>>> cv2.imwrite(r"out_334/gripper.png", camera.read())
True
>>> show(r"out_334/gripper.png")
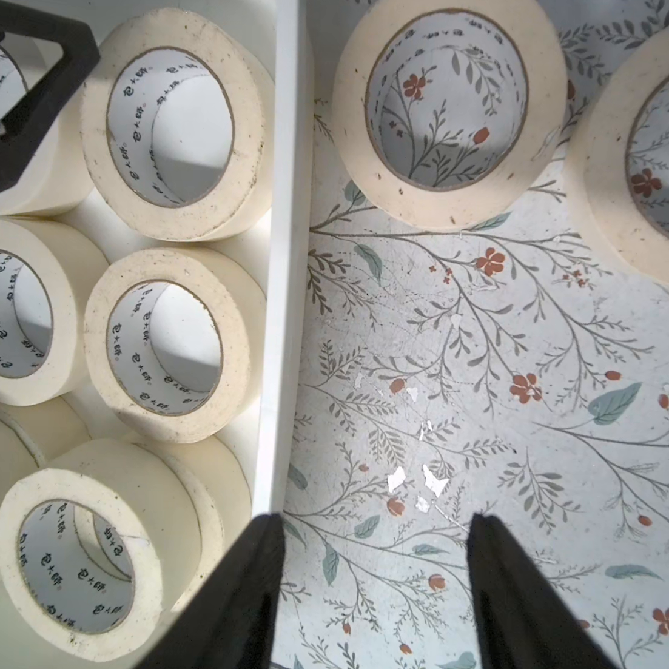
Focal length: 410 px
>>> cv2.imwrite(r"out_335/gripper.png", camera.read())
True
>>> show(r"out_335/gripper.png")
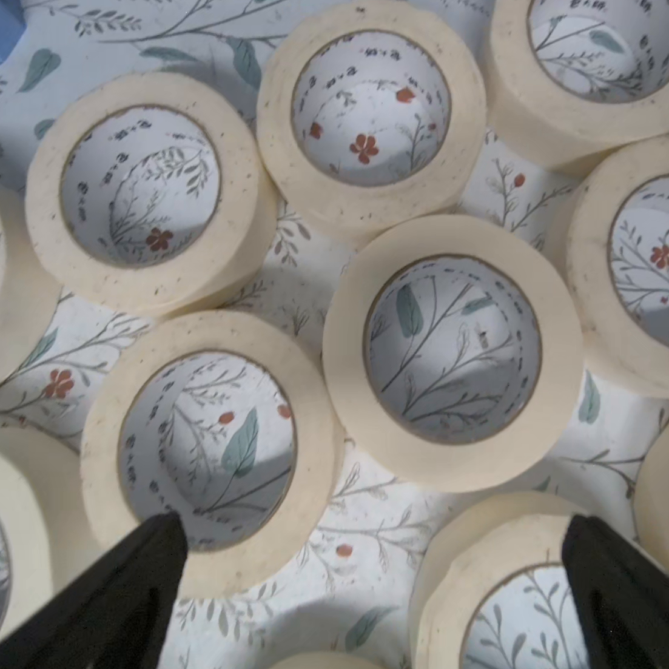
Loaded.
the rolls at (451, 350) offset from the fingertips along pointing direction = 12.7 cm
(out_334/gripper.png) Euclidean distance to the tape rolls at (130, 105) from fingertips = 26.8 cm
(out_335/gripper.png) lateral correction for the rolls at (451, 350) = right
